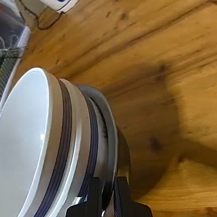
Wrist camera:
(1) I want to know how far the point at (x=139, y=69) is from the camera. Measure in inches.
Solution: It's 10.3 inches away.
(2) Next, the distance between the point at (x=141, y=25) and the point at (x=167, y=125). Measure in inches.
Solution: Somewhere around 5.9 inches.
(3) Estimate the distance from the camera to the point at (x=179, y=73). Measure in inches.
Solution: I'd say 8.5 inches.
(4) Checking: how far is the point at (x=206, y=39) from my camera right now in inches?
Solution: Roughly 8.1 inches.
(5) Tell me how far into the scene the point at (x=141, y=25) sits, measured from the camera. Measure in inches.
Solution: Depth: 11.4 inches.
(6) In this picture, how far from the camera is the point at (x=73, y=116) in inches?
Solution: Maybe 5.0 inches.
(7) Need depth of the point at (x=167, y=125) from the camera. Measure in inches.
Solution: It's 8.0 inches away.
